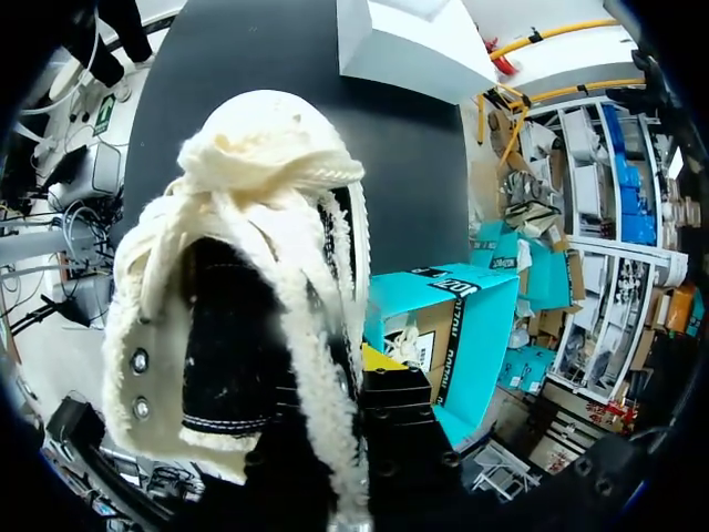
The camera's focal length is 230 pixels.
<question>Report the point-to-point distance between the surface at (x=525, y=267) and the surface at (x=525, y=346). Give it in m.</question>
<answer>0.902 m</answer>
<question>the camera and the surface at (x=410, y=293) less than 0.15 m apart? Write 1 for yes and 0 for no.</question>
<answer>0</answer>
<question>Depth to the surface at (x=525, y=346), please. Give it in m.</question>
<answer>1.542 m</answer>
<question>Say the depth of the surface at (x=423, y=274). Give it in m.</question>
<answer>0.397 m</answer>
